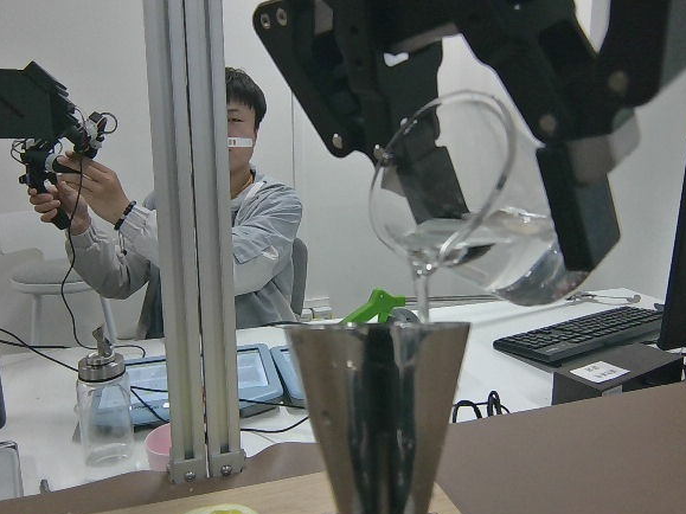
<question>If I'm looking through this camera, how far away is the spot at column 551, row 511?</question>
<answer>It's roughly 0.473 m from the lens.</answer>
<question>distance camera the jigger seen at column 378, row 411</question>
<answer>That's 0.124 m.</answer>
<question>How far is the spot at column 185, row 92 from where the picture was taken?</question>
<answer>Estimated at 0.450 m.</answer>
